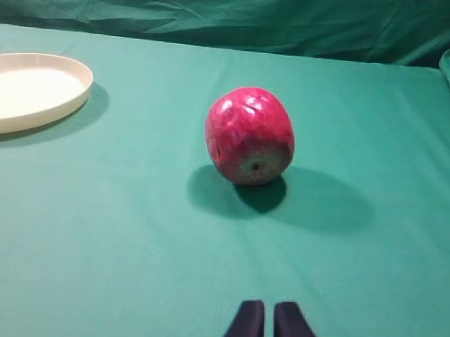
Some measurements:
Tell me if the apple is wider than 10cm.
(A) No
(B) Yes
A
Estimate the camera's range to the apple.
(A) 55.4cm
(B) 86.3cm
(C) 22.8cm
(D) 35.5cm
D
